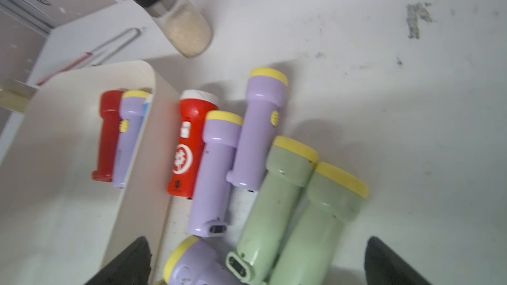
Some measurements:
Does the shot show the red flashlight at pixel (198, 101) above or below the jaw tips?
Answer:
Above
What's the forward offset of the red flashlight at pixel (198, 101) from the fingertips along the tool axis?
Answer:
0.175 meters
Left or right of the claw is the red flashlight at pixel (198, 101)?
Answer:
Left
